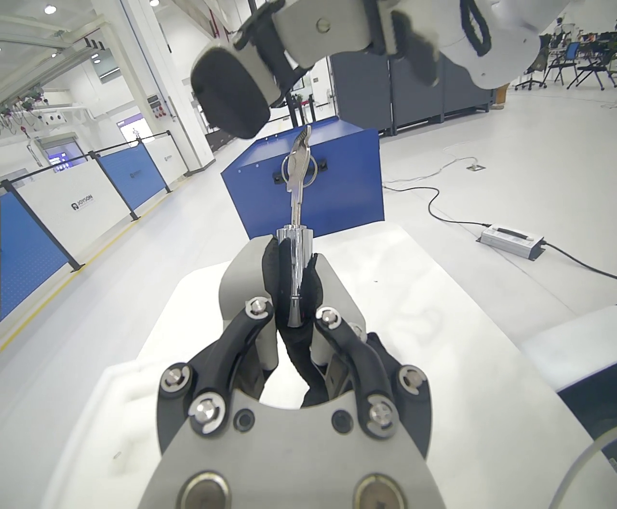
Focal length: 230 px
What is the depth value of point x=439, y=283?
0.381 meters

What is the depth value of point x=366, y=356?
0.076 meters

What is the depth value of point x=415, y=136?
3.408 meters

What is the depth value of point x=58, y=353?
1.505 meters

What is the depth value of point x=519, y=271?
1.055 meters

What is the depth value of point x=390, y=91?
3.434 meters

